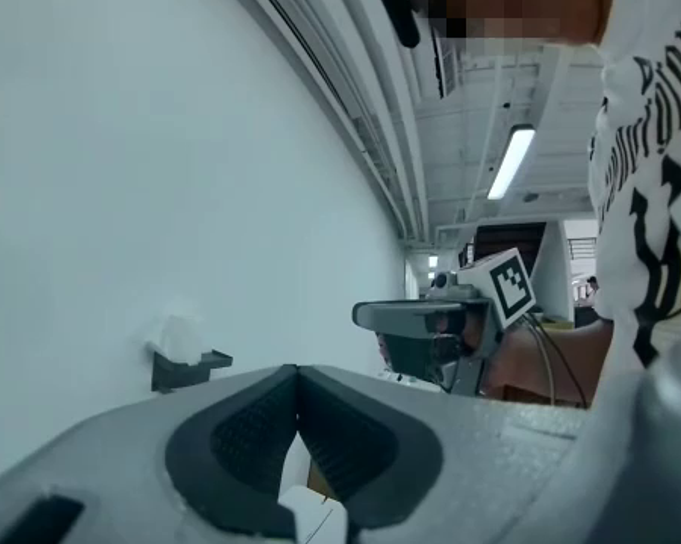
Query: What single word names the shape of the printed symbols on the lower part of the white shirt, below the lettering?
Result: Arrows
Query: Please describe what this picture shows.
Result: The picture shows a wrist-level view past dark gripper fingers toward a plain pale wall, with a person in a white printed shirt on the right, a handheld device bearing a cube with a black-and-white square marker, and a lit ceiling lamp in an indoor space.
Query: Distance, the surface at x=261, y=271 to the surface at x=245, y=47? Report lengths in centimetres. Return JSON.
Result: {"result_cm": 90.9}
